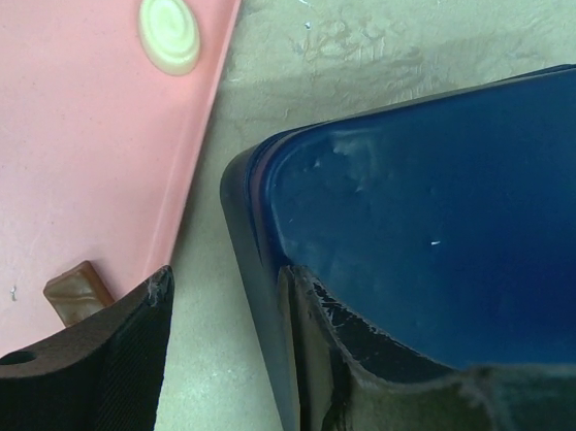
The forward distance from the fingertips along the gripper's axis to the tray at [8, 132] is 0.068 m.
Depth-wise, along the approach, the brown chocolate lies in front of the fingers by 0.013 m.
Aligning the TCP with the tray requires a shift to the left.
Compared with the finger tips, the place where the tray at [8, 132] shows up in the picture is higher.
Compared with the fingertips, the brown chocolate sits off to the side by 0.068 m left.
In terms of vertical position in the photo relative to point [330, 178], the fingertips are further down.
